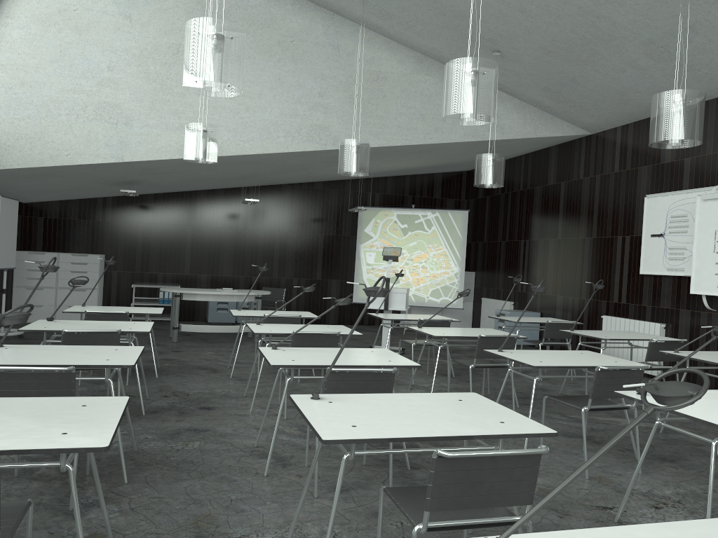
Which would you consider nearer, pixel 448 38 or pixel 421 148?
pixel 448 38

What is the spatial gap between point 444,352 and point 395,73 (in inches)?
156

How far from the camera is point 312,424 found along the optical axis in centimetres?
226

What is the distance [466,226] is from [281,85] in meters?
4.76

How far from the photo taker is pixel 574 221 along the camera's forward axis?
921 cm

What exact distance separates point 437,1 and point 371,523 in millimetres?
5775

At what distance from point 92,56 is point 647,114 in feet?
22.1

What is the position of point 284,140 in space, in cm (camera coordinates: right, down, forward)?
(-93, -160, 775)

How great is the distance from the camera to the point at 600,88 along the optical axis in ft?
24.8

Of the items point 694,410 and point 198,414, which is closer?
point 694,410

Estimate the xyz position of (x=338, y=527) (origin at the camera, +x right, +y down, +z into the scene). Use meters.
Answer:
(-0.10, 1.23, 2.96)

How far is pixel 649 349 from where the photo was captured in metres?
5.56

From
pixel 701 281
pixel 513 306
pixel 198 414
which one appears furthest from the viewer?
pixel 513 306

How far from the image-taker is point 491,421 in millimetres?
2441

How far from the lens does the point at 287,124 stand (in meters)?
7.77

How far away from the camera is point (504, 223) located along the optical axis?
11.2 m

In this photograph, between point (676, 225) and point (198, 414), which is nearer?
point (198, 414)

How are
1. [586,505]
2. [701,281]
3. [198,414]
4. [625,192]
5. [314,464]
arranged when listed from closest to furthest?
[314,464] → [586,505] → [198,414] → [701,281] → [625,192]

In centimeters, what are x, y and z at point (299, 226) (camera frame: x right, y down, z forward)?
(-113, -81, 1187)

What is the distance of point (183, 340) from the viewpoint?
8922 millimetres

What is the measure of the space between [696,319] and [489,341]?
3144mm

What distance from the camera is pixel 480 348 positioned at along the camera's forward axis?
5.27 meters

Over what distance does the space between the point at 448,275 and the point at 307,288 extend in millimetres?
6170
